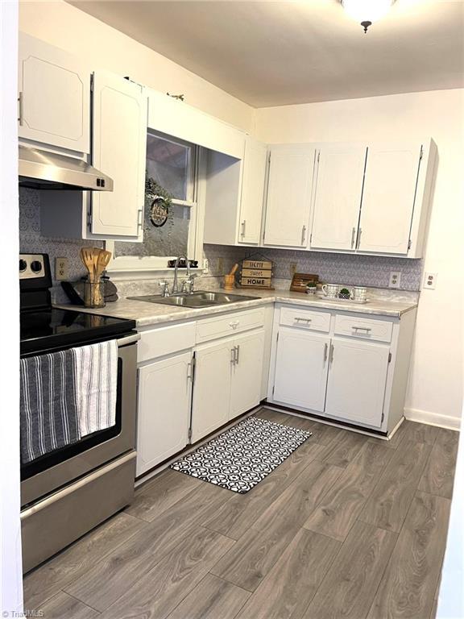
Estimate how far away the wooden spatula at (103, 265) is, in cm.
248.0
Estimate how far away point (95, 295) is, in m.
2.465
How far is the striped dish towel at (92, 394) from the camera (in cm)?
190.8
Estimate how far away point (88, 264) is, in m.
2.441
